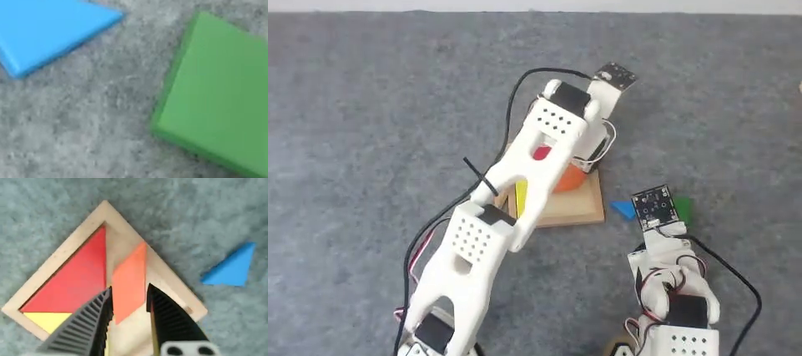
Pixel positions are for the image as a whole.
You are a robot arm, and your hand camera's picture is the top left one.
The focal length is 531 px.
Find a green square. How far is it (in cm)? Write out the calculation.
Pixel: (230, 93)
Edge pixels: (204, 157), (258, 36)
Apparent span = sqrt((258 - 204)**2 + (157 - 36)**2) = 133 px
Real span ~ 3.7 cm
Distance from the camera = focal length * real span / apparent span = 531 * 3.7 / 133 = 14.8 cm
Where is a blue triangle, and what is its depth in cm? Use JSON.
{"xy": [27, 21], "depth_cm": 13.5}
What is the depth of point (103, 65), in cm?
14.7
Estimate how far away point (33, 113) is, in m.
0.14
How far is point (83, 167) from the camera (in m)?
0.14
